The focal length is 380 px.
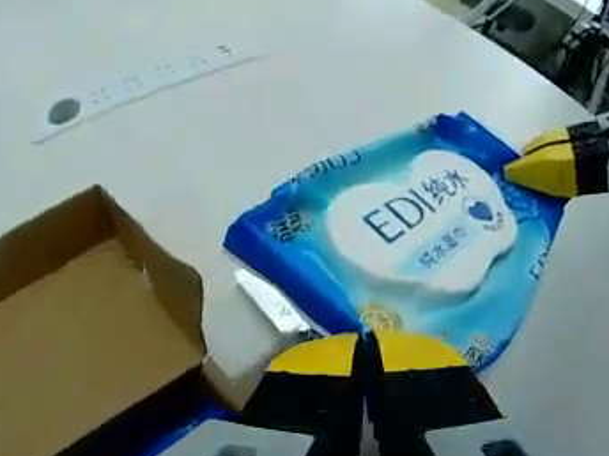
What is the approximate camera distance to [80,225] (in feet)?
0.77

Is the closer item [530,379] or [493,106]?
[530,379]

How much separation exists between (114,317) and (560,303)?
0.35 metres

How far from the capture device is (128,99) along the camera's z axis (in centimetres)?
35.1

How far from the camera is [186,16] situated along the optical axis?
0.46 meters

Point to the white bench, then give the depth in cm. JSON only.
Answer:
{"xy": [144, 11], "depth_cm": 46.1}

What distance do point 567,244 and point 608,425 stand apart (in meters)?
0.20

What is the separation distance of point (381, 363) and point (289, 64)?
40.5cm

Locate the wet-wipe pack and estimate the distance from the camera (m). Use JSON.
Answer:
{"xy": [409, 241], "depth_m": 0.155}

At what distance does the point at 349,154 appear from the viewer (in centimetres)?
17.5

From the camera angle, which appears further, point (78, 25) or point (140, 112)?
point (78, 25)

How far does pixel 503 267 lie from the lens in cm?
15.7

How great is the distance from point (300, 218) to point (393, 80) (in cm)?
35.9

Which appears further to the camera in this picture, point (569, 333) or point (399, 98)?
point (399, 98)

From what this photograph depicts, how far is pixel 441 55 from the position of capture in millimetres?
504

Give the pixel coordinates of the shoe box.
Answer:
(20,364)

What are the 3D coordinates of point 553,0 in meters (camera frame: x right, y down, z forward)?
(1.254, -1.143, 1.340)

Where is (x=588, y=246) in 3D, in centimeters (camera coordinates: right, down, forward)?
(30.5, 3.3, 32.4)

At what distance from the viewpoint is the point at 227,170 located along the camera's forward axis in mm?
320

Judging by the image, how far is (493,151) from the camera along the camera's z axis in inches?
8.01
